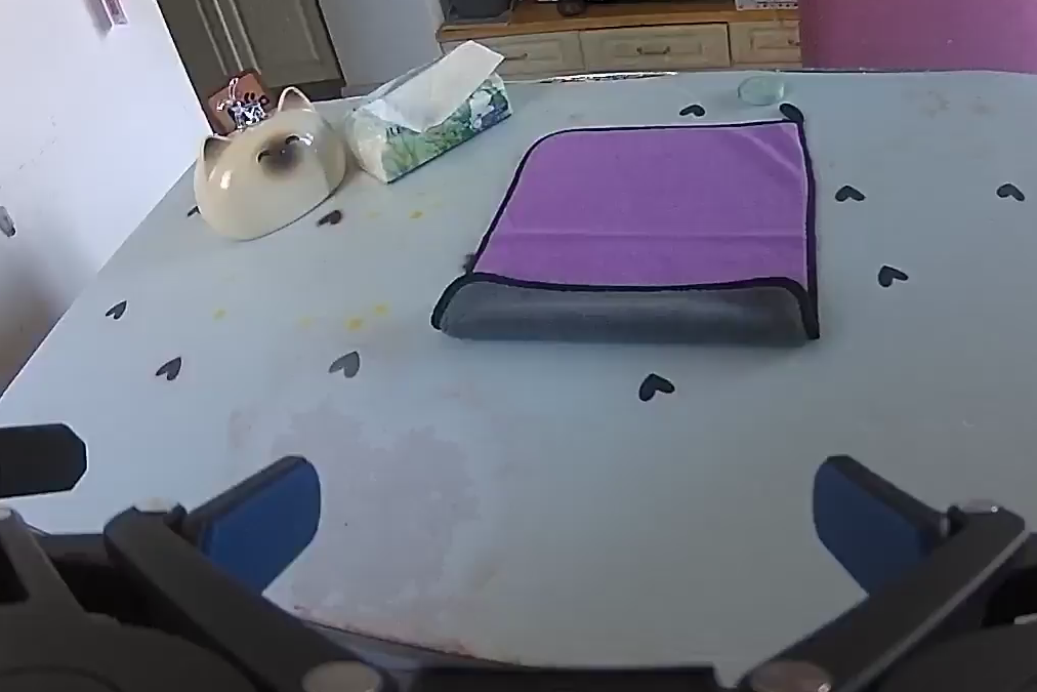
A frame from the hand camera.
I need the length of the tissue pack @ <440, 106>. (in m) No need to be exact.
Somewhere around 0.18 metres.

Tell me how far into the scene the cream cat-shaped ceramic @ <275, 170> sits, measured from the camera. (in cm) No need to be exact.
That's 75 centimetres.

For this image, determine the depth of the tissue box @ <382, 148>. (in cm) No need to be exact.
The camera is 78 centimetres from the tissue box @ <382, 148>.

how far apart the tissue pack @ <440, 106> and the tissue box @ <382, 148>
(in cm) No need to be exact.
Looks like 8 centimetres.

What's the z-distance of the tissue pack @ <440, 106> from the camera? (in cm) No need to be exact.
About 80 centimetres.

